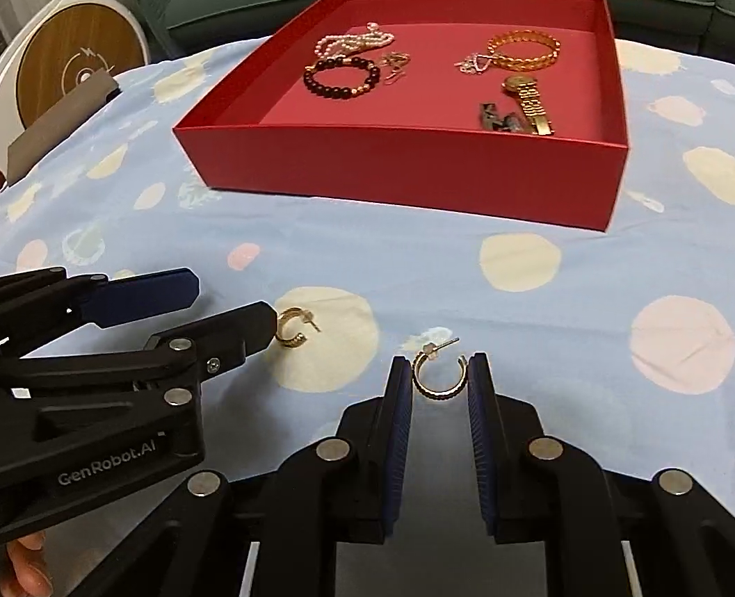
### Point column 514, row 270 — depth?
17.2cm

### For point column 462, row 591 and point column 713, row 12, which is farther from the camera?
point column 713, row 12

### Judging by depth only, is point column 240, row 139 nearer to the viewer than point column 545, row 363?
no

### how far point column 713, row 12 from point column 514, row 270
82.1cm

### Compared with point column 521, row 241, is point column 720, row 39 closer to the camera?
no

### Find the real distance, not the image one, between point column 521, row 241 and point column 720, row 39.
83.2cm

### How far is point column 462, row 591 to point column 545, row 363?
8.8cm

